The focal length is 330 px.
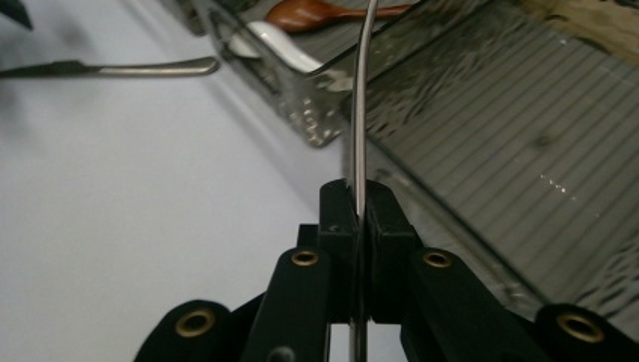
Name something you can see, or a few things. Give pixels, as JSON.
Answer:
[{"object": "thin metal utensil", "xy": [360, 113]}]

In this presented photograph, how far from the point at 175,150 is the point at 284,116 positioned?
8.9cm

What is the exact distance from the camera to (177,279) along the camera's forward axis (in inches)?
8.24

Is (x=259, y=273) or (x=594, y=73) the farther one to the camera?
(x=594, y=73)

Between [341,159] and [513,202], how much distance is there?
4.66 inches

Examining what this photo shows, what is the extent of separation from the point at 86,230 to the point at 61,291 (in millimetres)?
42

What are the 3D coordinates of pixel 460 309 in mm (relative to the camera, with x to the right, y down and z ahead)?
(23, 21, 54)

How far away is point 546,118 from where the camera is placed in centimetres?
24.2

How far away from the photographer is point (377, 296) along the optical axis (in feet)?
0.243

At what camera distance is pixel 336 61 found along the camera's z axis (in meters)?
0.181

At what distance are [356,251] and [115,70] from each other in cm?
31.6

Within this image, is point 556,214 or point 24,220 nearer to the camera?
point 556,214

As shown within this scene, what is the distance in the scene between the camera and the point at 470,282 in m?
0.061

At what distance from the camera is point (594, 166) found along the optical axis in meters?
0.222

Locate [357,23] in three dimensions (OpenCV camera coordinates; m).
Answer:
(0.036, -0.146, 0.302)

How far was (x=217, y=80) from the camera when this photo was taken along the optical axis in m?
0.285

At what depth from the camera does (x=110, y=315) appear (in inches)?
7.95
